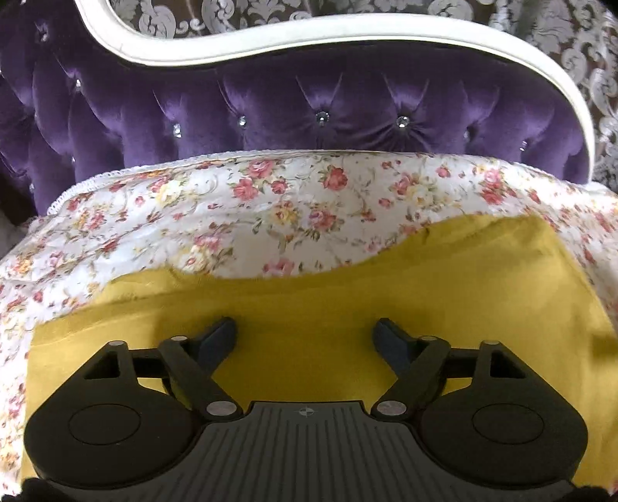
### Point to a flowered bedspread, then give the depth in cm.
(240,209), 24.5 centimetres

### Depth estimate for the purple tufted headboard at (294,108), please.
~30.4 centimetres

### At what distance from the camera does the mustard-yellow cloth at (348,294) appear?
~16.6 centimetres

